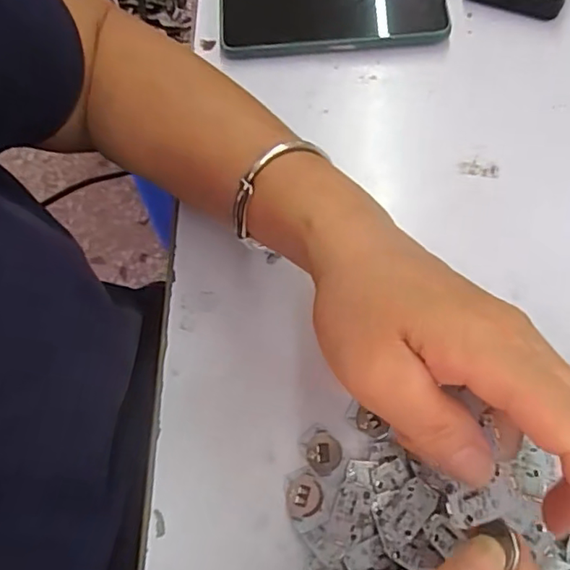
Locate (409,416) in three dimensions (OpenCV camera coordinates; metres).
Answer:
(0.045, 0.046, 0.187)

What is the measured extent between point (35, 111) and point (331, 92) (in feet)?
0.624

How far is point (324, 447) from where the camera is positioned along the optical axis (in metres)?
0.285

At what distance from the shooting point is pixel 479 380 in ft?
0.565

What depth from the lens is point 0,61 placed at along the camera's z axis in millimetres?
259

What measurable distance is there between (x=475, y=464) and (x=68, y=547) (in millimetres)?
174

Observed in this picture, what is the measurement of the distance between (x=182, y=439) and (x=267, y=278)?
102mm

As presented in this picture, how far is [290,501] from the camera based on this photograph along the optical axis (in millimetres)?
276

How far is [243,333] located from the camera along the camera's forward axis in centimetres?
32.6

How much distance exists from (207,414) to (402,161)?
19.8cm

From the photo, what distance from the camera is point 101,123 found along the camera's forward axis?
0.303 meters

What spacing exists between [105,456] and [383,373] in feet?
0.487

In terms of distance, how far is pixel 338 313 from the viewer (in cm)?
19.8

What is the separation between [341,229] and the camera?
0.712 feet

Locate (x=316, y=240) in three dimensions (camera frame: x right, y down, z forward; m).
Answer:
(0.015, -0.017, 0.219)

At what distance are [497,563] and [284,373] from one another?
0.161 metres

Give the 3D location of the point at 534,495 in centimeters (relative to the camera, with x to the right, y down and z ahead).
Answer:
(12.6, 10.6, 25.8)

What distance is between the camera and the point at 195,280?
0.338 metres
